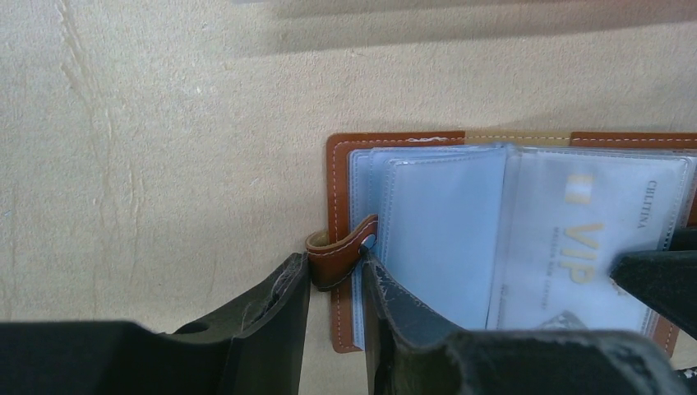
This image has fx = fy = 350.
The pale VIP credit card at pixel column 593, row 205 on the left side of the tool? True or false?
false
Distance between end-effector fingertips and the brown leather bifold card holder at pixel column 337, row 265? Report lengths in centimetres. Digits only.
0.9
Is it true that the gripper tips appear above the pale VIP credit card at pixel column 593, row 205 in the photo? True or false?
false
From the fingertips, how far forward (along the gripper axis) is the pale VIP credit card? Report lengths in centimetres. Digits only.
0.8
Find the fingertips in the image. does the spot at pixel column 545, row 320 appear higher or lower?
lower
